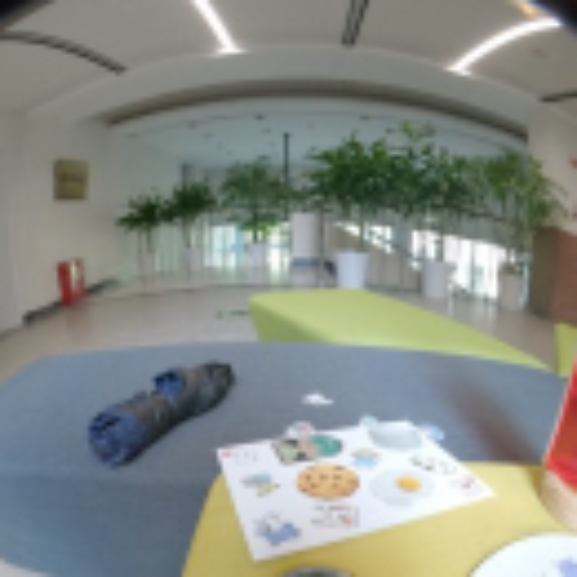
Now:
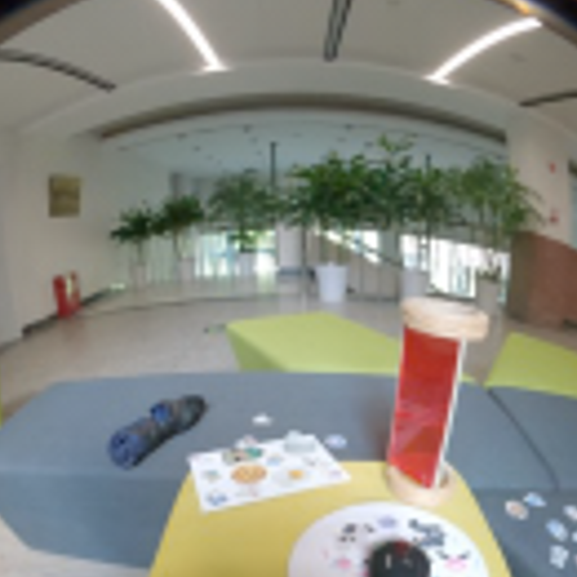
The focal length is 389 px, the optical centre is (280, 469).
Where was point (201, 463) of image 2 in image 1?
[239, 462]
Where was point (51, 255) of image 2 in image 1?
[55, 241]
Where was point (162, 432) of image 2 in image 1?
[171, 414]
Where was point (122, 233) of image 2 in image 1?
[130, 220]
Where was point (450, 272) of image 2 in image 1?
[471, 266]
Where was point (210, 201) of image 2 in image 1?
[222, 188]
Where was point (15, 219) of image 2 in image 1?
[19, 203]
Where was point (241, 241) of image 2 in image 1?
[254, 231]
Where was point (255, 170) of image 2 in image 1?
[269, 158]
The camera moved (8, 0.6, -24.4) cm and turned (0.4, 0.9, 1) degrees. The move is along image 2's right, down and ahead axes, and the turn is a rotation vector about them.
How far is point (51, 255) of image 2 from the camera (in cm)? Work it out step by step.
Match in image 1: (55, 241)
Lens distortion: too large to triangulate
Depth: about 394.8 cm
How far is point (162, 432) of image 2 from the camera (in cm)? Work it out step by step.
Match in image 1: (171, 414)
Lens distortion: small
Without the rotation = (171, 414) rotated by (-0.4, -0.9, -1) degrees = (164, 418)
Disparity in y = 418 - 432 = -14 px
Pixels from centre = 418 - 469 = -51 px
Depth = (focal length * move down - pixels from centre * move ahead) / disparity = (389 * 0.6 - (-51) * (-24.4)) / (-14) = (233.4 - 1244.4) / (-14) = -1011 / (-14) = 72.2 cm
